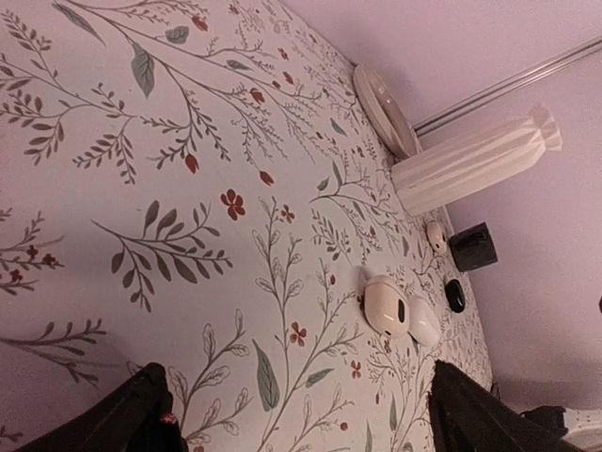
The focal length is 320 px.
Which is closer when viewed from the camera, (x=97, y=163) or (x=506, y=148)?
(x=97, y=163)

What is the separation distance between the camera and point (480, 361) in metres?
0.549

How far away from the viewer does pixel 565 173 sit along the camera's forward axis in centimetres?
60.5

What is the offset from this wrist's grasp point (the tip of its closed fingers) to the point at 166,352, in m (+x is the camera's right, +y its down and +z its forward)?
(-0.050, -0.002, 0.015)

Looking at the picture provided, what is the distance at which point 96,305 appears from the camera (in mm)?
94

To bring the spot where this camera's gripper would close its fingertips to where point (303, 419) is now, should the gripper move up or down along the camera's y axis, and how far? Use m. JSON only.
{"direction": "down", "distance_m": 0.052}

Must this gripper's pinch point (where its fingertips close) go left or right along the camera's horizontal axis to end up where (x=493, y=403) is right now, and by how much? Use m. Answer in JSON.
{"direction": "right", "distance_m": 0.051}

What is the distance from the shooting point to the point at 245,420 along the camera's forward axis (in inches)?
4.77

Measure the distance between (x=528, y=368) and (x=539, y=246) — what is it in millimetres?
318

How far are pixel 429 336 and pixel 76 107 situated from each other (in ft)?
1.073

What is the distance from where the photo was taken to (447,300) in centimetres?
45.7

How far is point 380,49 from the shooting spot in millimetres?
516

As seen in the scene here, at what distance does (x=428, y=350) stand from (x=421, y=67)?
0.553m

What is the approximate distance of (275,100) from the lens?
0.816 feet

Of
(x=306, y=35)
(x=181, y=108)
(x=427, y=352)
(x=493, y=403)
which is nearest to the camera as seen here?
(x=493, y=403)

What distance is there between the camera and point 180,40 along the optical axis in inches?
7.08

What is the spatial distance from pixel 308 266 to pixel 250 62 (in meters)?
0.170

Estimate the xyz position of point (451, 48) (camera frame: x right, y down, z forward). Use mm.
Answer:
(311, -352, 537)

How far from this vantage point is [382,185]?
1.253 ft

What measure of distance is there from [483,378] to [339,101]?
1.976 feet

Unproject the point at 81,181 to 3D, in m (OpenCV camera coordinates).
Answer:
(-0.084, -0.016, 0.104)

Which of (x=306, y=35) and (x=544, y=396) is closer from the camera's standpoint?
(x=306, y=35)

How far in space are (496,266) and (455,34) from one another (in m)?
0.559

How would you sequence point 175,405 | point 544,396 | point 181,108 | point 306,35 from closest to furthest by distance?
point 175,405 < point 181,108 < point 306,35 < point 544,396

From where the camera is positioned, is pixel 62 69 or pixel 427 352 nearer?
pixel 62 69

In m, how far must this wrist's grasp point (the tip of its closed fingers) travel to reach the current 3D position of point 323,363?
0.090

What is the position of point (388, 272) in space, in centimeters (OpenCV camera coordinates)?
(8.8, 4.9, 30.0)
